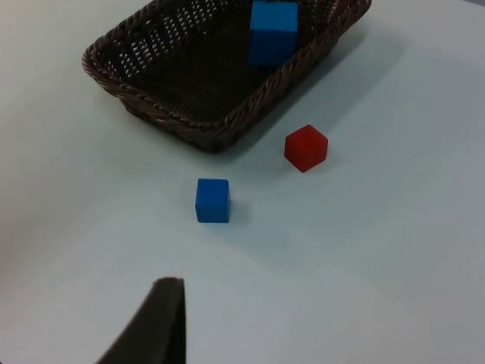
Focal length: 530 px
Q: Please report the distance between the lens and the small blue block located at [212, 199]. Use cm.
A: Maybe 45.8 cm.
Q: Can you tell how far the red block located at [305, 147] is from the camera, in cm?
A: Approximately 49.7 cm.
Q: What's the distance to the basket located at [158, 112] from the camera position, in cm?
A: 49.4 cm.
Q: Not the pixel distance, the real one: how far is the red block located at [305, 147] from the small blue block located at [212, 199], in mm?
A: It comes to 107 mm.
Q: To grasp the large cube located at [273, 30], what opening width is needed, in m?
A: Best guess: 0.049 m.
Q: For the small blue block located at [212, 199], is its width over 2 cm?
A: Yes.
